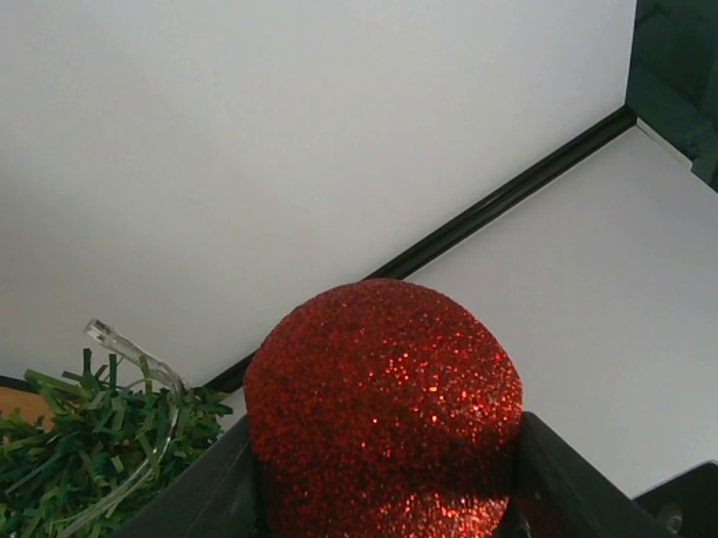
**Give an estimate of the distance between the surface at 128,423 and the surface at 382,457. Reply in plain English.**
Best guess: 0.084 m.

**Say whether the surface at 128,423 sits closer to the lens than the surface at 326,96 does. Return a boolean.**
true

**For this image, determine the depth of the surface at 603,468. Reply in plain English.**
The camera is 0.694 m from the surface at 603,468.

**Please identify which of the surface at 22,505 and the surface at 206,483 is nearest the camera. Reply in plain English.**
The surface at 206,483 is closer to the camera.

